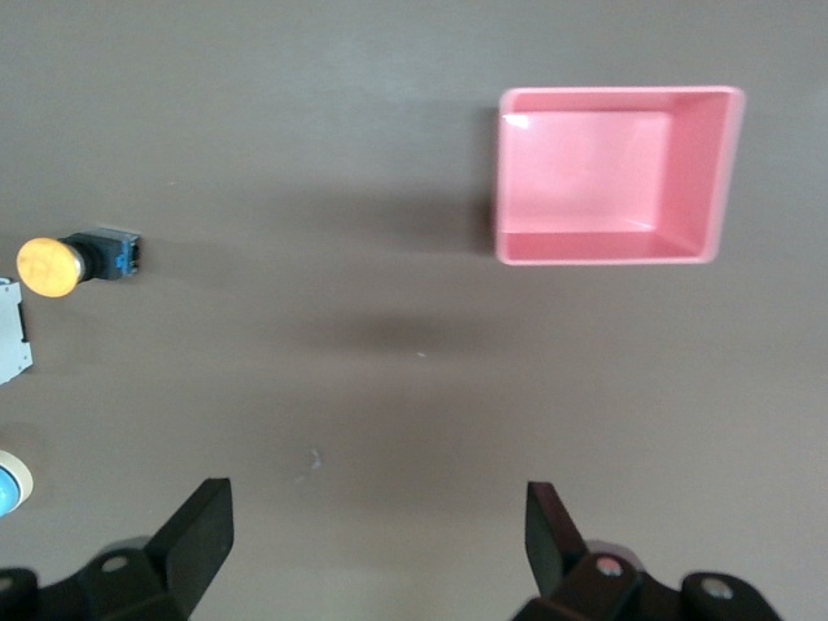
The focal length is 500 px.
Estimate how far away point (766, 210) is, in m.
0.395
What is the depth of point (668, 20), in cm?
35.2
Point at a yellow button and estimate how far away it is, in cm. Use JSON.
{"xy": [49, 268], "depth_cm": 31.8}
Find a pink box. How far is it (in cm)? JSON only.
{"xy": [613, 175], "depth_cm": 38.2}
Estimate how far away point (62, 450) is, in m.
0.447
